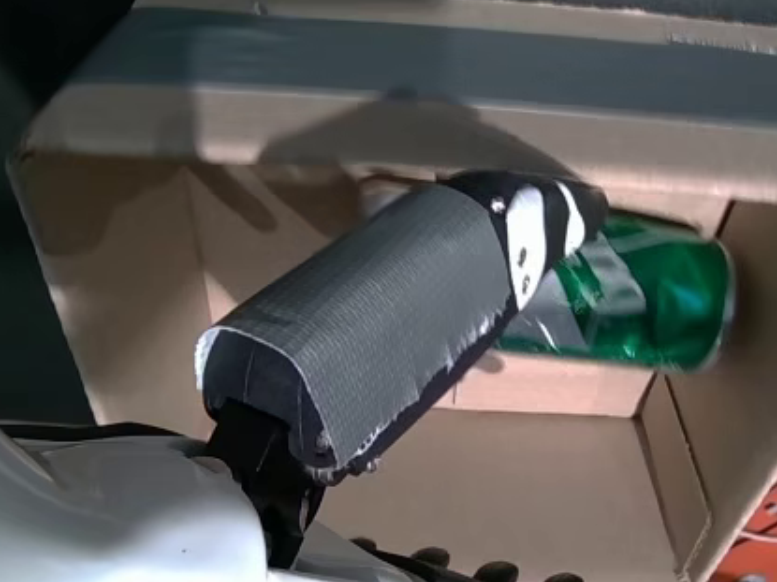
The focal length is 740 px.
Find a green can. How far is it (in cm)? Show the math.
Position in the image: (645, 296)
Endpoints: (612, 359), (630, 214)
Apparent size = √((630 - 612)² + (359 - 214)²) = 146 px
Real size ≈ 5.2 cm
Depth = focal length · real size / apparent size = 740 · 5.2 / 146 = 26.4 cm
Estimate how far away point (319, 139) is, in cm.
17.1
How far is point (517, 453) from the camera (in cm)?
33.8
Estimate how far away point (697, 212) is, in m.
0.28
